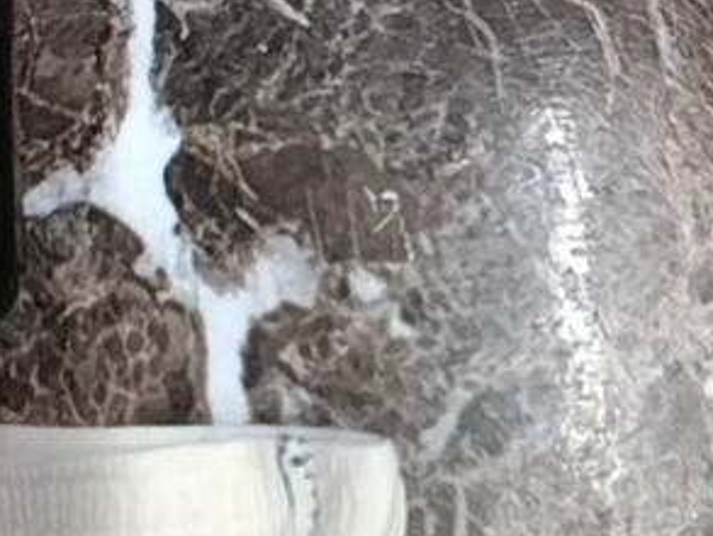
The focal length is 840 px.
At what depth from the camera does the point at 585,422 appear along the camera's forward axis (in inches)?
4.51

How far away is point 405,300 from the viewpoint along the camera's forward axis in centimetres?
11.7

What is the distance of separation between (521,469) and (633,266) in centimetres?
3.4

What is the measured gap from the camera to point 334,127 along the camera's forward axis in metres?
0.122

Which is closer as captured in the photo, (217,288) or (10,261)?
(10,261)

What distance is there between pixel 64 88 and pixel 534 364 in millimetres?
82

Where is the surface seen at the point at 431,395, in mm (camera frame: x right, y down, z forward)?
(10, 18, 115)

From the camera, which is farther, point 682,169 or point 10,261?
point 682,169

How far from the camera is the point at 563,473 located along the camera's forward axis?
11.3cm

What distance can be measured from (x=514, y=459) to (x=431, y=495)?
0.013 meters

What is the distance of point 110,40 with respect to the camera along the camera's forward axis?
0.407ft

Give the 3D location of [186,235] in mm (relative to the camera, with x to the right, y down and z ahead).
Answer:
(-24, -5, 118)

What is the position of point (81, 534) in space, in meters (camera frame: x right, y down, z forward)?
(-0.036, 0.035, 0.101)

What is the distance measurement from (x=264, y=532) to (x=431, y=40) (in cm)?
7.7

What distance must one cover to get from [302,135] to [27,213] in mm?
43

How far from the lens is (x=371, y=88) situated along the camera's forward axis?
12.4 cm

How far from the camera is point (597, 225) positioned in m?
0.121

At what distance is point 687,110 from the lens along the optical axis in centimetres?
12.6

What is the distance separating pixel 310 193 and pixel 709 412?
2.66 inches

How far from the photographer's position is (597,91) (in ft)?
0.412
